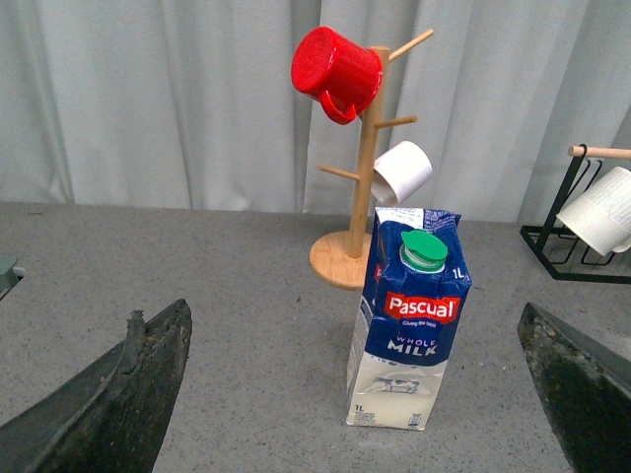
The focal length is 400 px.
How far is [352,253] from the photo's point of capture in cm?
57.8

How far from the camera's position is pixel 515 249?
647 mm

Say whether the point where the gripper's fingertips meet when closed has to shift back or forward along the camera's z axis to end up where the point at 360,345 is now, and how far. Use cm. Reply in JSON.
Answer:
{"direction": "forward", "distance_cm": 22.8}

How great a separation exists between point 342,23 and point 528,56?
27.6 cm

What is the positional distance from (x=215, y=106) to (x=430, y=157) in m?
0.350

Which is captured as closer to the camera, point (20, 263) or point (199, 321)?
point (199, 321)

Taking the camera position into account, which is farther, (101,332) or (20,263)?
(20,263)

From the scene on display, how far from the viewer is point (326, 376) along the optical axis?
1.372 feet

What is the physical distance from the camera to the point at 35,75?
1.929 ft

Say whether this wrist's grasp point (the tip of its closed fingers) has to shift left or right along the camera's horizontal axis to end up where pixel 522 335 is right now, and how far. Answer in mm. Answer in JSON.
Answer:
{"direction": "right", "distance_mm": 42}

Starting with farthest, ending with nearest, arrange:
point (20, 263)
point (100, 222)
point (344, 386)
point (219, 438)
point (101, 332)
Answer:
point (100, 222)
point (20, 263)
point (101, 332)
point (344, 386)
point (219, 438)

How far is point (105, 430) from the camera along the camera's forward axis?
66 millimetres

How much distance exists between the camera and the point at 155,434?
0.082m

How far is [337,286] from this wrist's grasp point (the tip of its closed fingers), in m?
0.440

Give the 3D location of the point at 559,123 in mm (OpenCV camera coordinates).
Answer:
(402, -196, 642)

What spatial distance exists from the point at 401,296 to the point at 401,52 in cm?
29.9

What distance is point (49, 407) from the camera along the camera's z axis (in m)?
0.063

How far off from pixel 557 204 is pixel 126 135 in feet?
2.220

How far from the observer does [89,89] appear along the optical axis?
58.5cm

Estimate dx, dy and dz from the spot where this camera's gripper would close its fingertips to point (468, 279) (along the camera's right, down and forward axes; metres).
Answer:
(0.096, 0.006, 0.169)

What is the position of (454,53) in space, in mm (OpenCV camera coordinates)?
(197, -269, 555)

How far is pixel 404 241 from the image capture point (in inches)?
10.99

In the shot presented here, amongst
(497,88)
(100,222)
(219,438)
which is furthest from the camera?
(100,222)

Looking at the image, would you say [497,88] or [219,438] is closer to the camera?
[219,438]

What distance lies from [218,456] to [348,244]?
12.90 inches

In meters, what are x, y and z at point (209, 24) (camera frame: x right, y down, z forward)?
(-0.146, -0.304, 0.543)

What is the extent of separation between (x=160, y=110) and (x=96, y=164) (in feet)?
0.499
